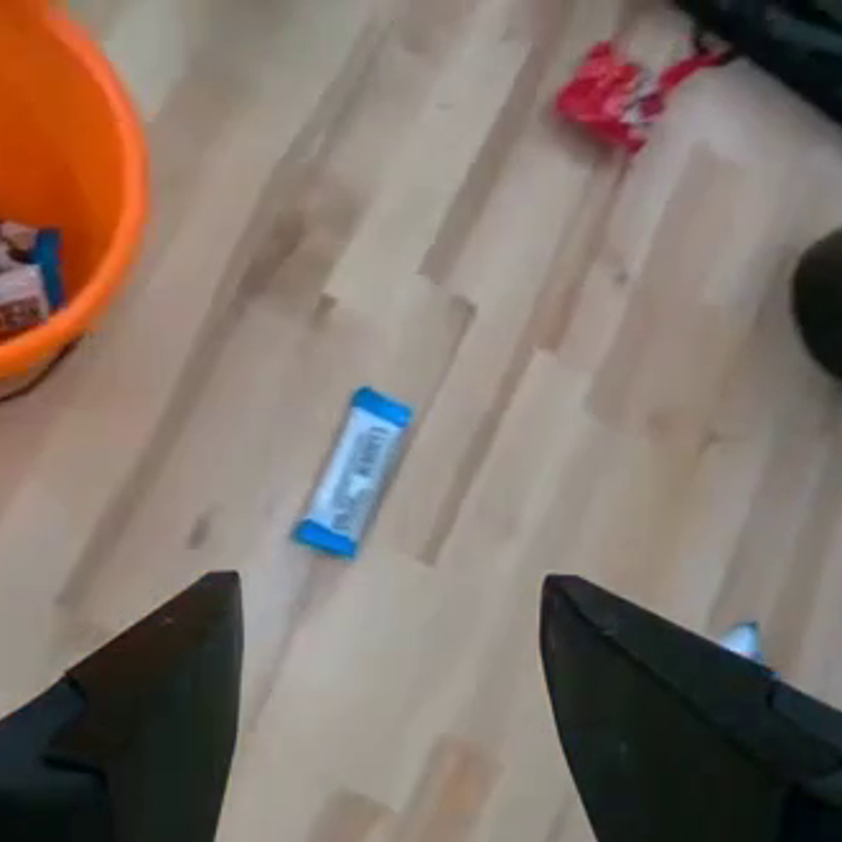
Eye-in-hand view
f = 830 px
**Question:** Point to a blue-and-white bar.
**Answer:** <352, 471>

